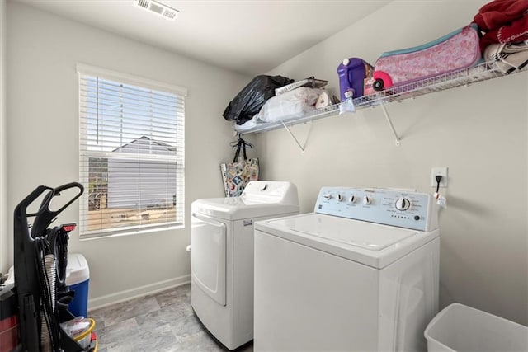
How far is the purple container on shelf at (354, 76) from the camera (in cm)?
163.4
